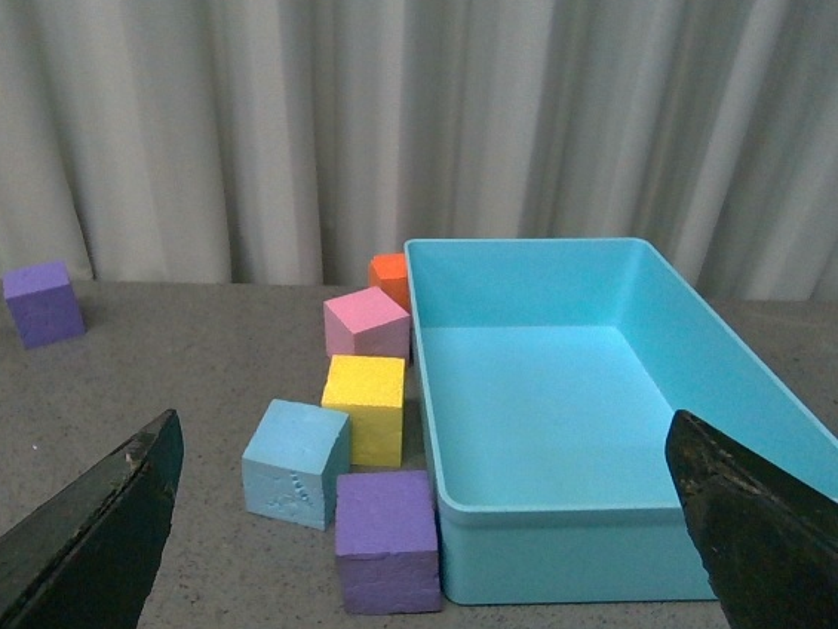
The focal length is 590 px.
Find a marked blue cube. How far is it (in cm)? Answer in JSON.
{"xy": [297, 460], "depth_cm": 39.4}
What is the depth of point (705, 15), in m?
0.598
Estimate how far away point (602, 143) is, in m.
0.660
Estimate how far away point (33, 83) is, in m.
0.615
